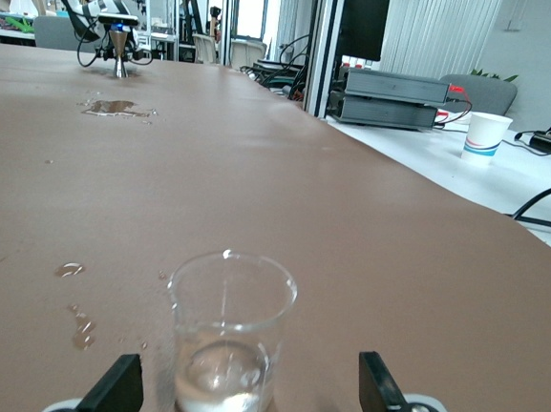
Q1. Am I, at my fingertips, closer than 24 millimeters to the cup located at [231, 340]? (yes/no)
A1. Yes.

